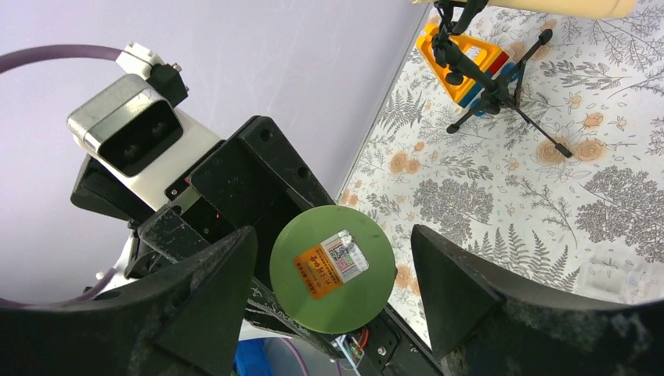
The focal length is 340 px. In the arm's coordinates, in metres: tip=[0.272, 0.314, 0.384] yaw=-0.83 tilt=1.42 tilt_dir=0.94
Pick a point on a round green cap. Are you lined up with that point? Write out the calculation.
Round green cap: pixel (332, 269)
Spot straight below the gripper: (616, 302)
Gap right in the image ~ 0.007 m, ignoring height (the point only appears left of the landing spot because of the viewpoint)
Gap up in the image ~ -0.017 m, ignoring height (the point only appears above the landing spot because of the viewpoint)
Image right, in the arm's axes = (cos(yaw), sin(yaw)) = (cos(-0.83), sin(-0.83)) = (0.675, -0.738)
Image up, in the arm's axes = (-sin(yaw), cos(yaw)) = (0.738, 0.675)
Move = gap right * image right + gap up * image up = 0.007 * (0.675, -0.738) + (-0.017) * (0.738, 0.675) = (-0.008, -0.017) m
Target = tip + move = (0.272, 0.314) + (-0.008, -0.017) = (0.264, 0.297) m
Distance to move = sqrt((-0.008)**2 + (-0.017)**2) = 0.019 m
Lined up (within 0.02 m)? 0.019 < 0.02, so yes
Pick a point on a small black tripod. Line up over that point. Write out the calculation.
Small black tripod: pixel (489, 82)
Spot straight below the gripper: (616, 302)
Gap right in the image ~ -0.032 m
Gap up in the image ~ 0.278 m
Image right, in the arm's axes = (cos(yaw), sin(yaw)) = (cos(-0.83), sin(-0.83)) = (0.675, -0.738)
Image up, in the arm's axes = (-sin(yaw), cos(yaw)) = (0.738, 0.675)
Move = gap right * image right + gap up * image up = -0.032 * (0.675, -0.738) + 0.278 * (0.738, 0.675) = (0.184, 0.211) m
Target = tip + move = (0.272, 0.314) + (0.184, 0.211) = (0.456, 0.525) m
Distance to move = sqrt(0.184**2 + 0.211**2) = 0.280 m
Lined up to begin with (within 0.02 m)? 0.280 >= 0.02, so no
